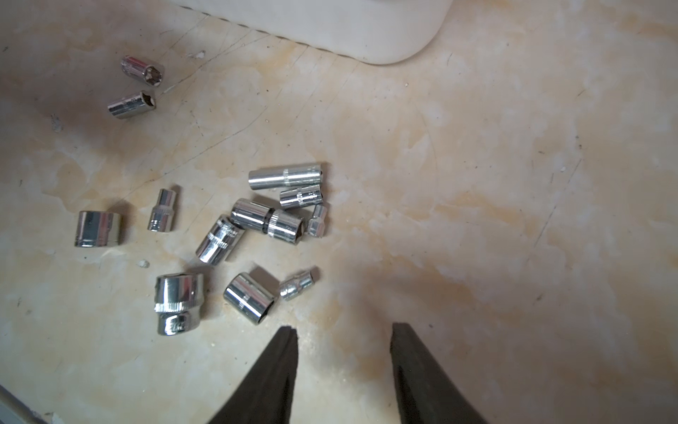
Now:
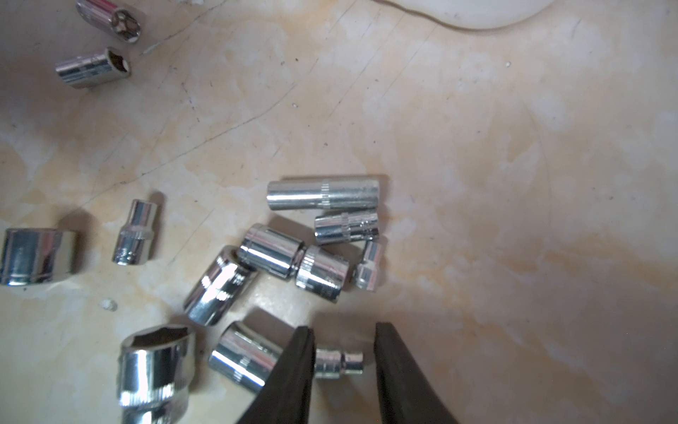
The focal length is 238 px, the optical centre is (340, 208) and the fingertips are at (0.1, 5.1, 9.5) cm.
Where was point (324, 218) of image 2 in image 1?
[286, 192]
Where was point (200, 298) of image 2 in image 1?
[207, 246]
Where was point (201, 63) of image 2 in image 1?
[203, 97]
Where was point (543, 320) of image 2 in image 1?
[435, 250]
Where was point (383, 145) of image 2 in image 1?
[326, 143]
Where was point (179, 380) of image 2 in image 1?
[193, 300]
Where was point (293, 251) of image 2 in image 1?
[265, 213]
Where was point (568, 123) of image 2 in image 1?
[447, 120]
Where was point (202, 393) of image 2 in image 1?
[209, 318]
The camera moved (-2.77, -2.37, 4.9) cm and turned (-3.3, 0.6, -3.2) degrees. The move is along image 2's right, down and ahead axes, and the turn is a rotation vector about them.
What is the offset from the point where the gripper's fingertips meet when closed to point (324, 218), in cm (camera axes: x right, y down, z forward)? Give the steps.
Same point in image 1: (286, 192)
Lens distortion: small
Without the rotation = (286, 192) rotated by (3.3, -0.6, 3.2) degrees = (284, 175)
Shift in y = 175 − 218 = -43 px
Pixels from centre = 175 − 208 = -33 px
Depth = (focal length × move down − pixels from centre × move ahead) ÷ shift = (238 × (-2.37) − (-33) × 4.9) ÷ (-43) = (-564.06 − (-161.7)) ÷ (-43) = -402.36 ÷ (-43) = 9.4 cm
Right of the camera = (x − centre x) × depth ÷ focal length = (324 − 340) × 9.4 ÷ 238 = -0.6 cm
Down from the camera = (y − centre y) × depth ÷ focal length = (218 − 208) × 9.4 ÷ 238 = 0.4 cm
Offset = (right, down, depth) − fingertips = (-0.6, 0.4, 9.4) − (0.1, 5.1, 9.5) = (-0.7, -4.7, -0.1) cm
Between the fingers? no
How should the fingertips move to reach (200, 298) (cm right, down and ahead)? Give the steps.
Same point in image 1: (207, 246)
Lens distortion: small
Without the rotation = (207, 246) rotated by (3.3, -0.6, 3.2) degrees = (203, 225)
Shift in y = 225 − 298 = -73 px
Pixels from centre = 225 − 208 = 17 px
Depth = (focal length × move down − pixels from centre × move ahead) ÷ shift = (238 × (-2.37) − 17 × 4.9) ÷ (-73) = (-564.06 − 83.3) ÷ (-73) = -647.36 ÷ (-73) = 8.9 cm
Right of the camera ≈ -5.3 cm
Down from the camera ≈ 3.1 cm
Offset = (right, down, depth) − fingertips = (-5.3, 3.1, 8.9) − (0.1, 5.1, 9.5) = (-5.4, -2.0, -0.6) cm
Between the fingers? no
